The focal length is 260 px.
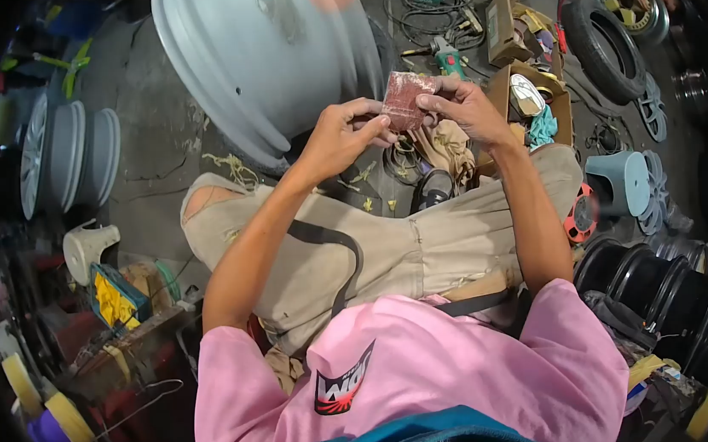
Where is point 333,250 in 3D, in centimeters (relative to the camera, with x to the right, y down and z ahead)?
(-3.2, 4.7, 41.9)

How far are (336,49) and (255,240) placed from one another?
265 millimetres

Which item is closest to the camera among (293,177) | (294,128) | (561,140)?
(293,177)

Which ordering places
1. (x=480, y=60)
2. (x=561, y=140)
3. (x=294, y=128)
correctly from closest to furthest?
(x=294, y=128) < (x=561, y=140) < (x=480, y=60)

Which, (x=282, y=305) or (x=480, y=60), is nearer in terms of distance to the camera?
(x=282, y=305)

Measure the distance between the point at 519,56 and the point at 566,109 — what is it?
22.6 cm

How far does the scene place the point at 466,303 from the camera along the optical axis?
380 millimetres

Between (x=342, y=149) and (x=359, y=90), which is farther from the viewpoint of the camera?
(x=359, y=90)

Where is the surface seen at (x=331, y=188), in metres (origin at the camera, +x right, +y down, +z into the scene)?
(-0.063, -0.092, 0.736)

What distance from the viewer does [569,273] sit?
0.923 ft

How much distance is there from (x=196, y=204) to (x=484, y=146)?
0.42 meters

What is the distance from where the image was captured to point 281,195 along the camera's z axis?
302 mm

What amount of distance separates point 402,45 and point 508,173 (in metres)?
0.62

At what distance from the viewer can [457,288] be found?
14.26 inches

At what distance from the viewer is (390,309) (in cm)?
30.3

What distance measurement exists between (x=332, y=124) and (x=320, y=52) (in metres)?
0.11

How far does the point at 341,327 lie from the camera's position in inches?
13.16

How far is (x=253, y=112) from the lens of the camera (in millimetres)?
318

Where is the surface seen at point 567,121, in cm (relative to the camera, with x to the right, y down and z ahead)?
(66.0, -32.0, 56.9)

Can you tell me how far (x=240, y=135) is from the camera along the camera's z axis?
0.33 metres

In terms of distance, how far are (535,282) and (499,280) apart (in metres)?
0.06

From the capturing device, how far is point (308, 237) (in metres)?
0.41

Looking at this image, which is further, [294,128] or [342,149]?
[294,128]
